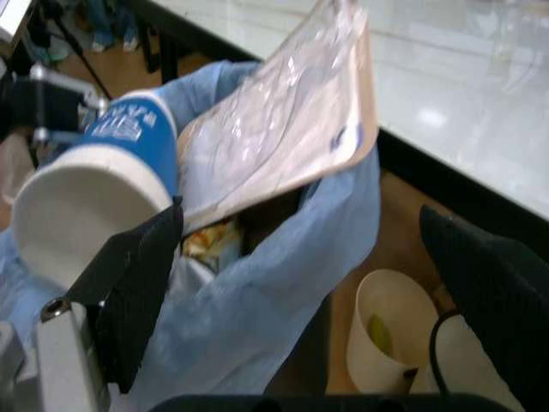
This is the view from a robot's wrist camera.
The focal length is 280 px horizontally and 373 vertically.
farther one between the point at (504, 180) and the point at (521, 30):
the point at (521, 30)
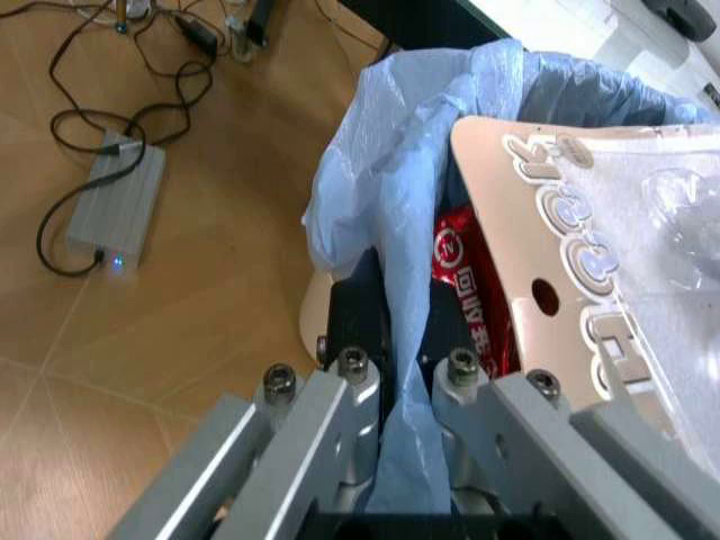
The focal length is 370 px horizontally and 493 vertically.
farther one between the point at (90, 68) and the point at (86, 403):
the point at (90, 68)
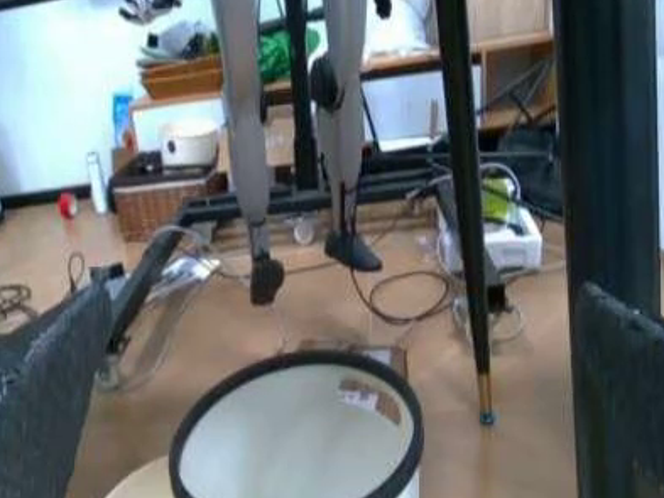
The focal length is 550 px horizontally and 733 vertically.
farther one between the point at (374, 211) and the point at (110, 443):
the point at (374, 211)
